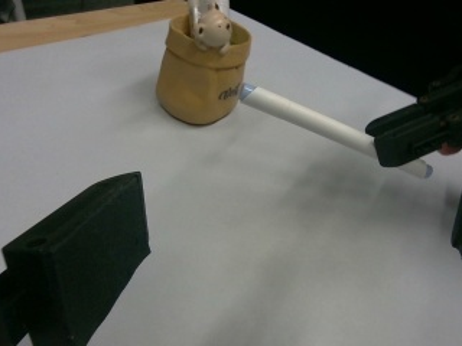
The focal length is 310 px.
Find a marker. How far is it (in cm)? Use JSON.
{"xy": [269, 103], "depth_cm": 18.4}
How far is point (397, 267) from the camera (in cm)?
23.8
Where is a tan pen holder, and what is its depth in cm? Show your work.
Location: (201, 77)
Opposite edges: (161, 61), (242, 79)
Span in the image = √((242 − 161)² + (79 − 61)²) = 83 px
Real span ≈ 7.2 cm
Depth = focal length × real span / span in the image = 310 × 7.2 / 83 = 26.9 cm
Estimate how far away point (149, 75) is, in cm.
33.9
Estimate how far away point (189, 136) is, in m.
0.283
